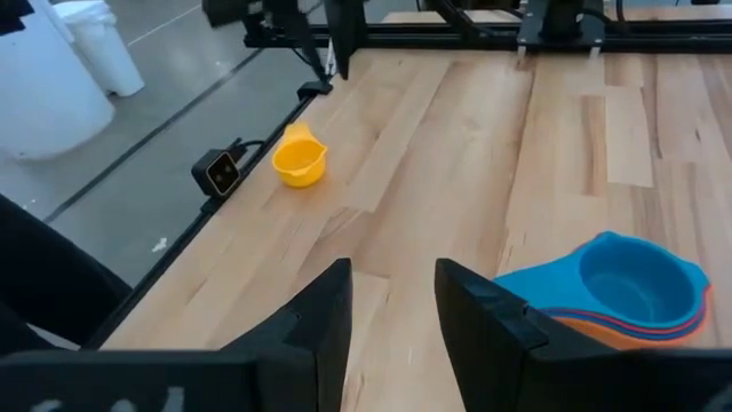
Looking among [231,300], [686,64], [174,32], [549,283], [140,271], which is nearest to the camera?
[549,283]

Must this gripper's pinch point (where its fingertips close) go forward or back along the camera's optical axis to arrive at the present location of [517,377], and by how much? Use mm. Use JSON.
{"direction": "back", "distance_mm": 47}

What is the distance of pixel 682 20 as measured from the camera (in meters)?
0.582

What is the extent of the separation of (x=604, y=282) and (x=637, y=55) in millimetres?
478

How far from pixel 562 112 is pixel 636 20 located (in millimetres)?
285

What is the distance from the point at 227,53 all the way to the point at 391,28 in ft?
9.391

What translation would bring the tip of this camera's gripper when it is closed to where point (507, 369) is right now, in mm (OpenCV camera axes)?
(15, 10, -44)

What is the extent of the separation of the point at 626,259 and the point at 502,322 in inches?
10.42

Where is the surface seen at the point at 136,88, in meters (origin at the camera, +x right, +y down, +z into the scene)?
(-1.764, -0.936, 2.864)

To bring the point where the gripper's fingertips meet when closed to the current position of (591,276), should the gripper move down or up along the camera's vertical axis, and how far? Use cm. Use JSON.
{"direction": "down", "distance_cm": 3.2}

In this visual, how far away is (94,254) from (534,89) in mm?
1904

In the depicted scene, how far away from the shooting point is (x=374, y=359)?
30.5 centimetres

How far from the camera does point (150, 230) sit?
68.08 inches

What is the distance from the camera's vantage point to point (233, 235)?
432mm

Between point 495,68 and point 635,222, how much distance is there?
1.152 ft

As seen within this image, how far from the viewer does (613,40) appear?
572 millimetres

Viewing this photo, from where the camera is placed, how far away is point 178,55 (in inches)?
129.60

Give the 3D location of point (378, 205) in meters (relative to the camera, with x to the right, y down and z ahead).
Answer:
(0.018, -0.004, 0.429)

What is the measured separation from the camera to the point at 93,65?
2.647 meters

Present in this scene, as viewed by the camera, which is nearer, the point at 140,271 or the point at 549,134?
the point at 549,134

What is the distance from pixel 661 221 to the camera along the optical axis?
35.3 cm

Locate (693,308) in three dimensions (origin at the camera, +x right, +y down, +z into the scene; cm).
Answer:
(20.9, 6.3, 23.1)

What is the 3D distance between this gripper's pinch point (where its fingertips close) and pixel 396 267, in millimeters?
260

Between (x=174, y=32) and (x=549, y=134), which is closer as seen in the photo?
(x=549, y=134)

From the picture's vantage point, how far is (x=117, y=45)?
265.3 cm

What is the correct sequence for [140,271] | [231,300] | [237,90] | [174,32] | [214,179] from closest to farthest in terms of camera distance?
[231,300], [214,179], [140,271], [237,90], [174,32]

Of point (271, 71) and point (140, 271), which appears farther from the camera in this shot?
point (271, 71)
